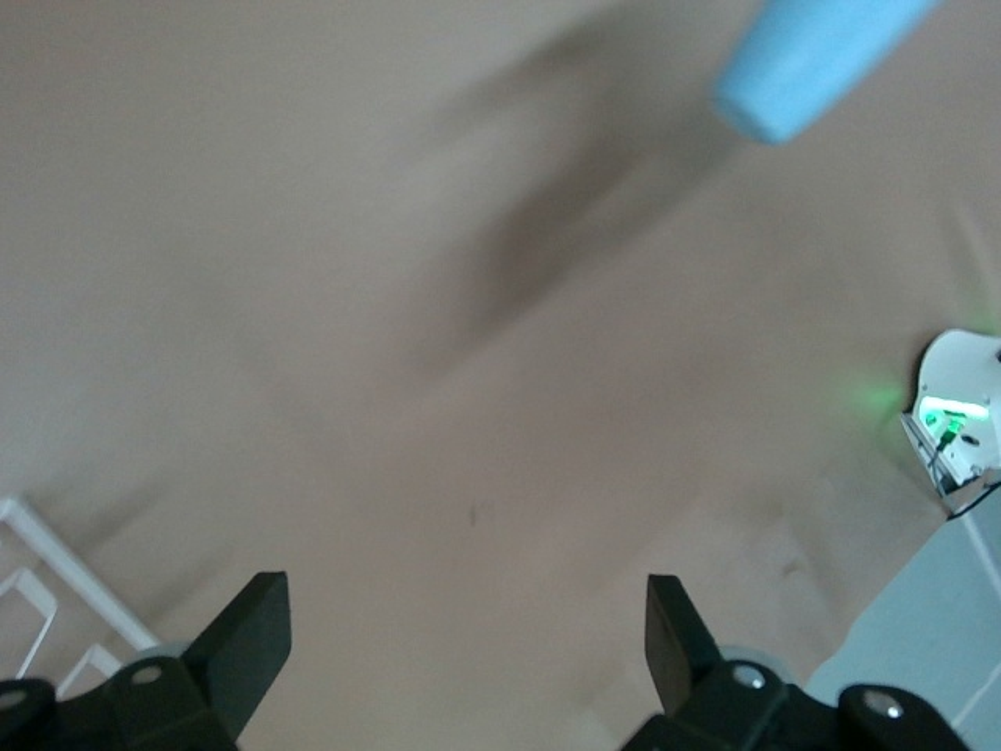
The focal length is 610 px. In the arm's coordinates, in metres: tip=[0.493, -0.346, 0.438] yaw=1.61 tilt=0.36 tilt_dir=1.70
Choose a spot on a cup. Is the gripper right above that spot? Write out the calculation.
Cup: at (812, 61)
Going straight down, the gripper lands at: (334, 426)
Gap right in the picture ≈ 0.260 m
Gap up in the picture ≈ 0.240 m
Picture right, in the arm's axes = (cos(yaw), sin(yaw)) = (cos(1.61), sin(1.61)) = (-0.039, 0.999)
Picture up, in the arm's axes = (-sin(yaw), cos(yaw)) = (-0.999, -0.039)
Move = gap right × picture right + gap up × picture up = 0.260 × (-0.039, 0.999) + 0.240 × (-0.999, -0.039) = (-0.250, 0.250) m
Target = tip + move = (0.493, -0.346) + (-0.250, 0.250) = (0.243, -0.096) m
Length of the move = √((-0.250)² + 0.250²) = 0.354 m
Lined up (within 0.02 m)? 0.354 ≥ 0.02, so no
